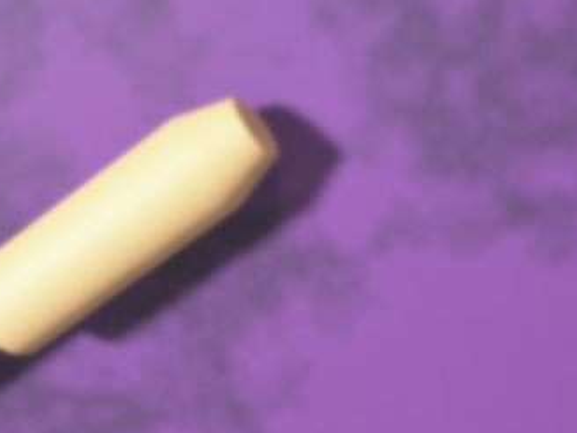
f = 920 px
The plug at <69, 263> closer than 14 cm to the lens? Yep.
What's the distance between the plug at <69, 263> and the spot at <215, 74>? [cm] 2.6 cm.
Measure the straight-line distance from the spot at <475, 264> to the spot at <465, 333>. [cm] 1.0 cm.
